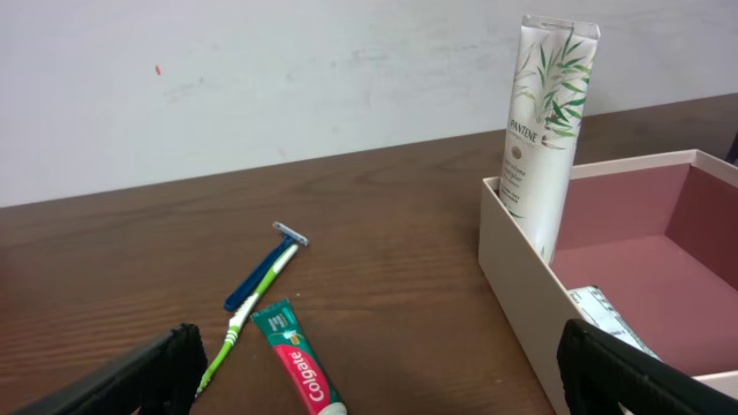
Question: how far is it pixel <96, 283> to pixel <61, 286>
Options: 4.0 cm | 1.9 cm
Answer: 4.0 cm

Question: Can you tell how far pixel <550, 200> is from the camera?
Options: 58.8 cm | 39.5 cm | 87.6 cm | 26.5 cm
Answer: 26.5 cm

Question: In terms of distance to the camera, which is greater: pixel <215, 21> or pixel <562, 47>?
Options: pixel <562, 47> | pixel <215, 21>
Answer: pixel <215, 21>

Question: Quick one: how much further out is pixel <20, 229> than pixel <96, 283>?
Options: 11.9 cm | 5.8 cm | 1.4 cm | 2.8 cm
Answer: 11.9 cm

Question: Is pixel <61, 286> or is pixel <384, 364> the farther one from the camera?
Options: pixel <61, 286> | pixel <384, 364>
Answer: pixel <61, 286>

